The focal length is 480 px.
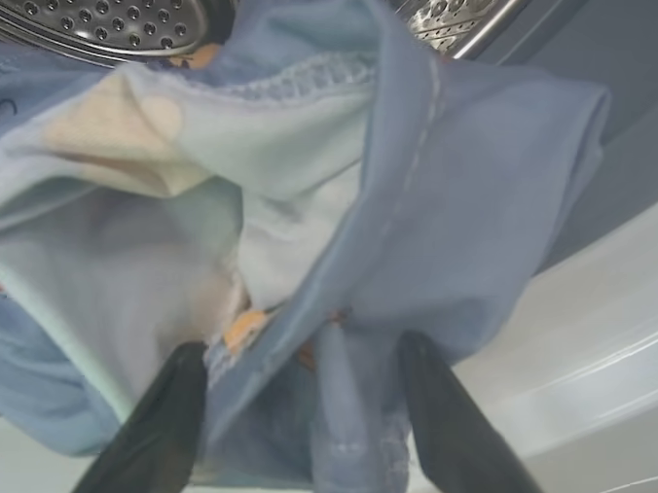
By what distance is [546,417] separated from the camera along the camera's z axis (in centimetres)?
16.8

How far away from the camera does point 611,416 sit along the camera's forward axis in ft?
0.53

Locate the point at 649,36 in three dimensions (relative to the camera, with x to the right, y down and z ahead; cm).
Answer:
(7.3, -4.8, 11.0)

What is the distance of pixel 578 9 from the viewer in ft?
0.43

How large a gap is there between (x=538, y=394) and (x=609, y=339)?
0.03m

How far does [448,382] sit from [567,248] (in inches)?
2.02

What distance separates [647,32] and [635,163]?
0.113ft

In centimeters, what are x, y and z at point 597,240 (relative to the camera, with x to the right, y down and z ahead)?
(6.1, -0.1, 11.0)

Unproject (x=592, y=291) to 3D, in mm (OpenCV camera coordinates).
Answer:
(73, 13, 133)

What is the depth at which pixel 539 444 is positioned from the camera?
169mm

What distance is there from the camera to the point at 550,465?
184mm

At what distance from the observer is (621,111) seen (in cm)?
10.9

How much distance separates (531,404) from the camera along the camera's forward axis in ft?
0.56

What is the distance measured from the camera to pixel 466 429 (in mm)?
76

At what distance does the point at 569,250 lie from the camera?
0.11m
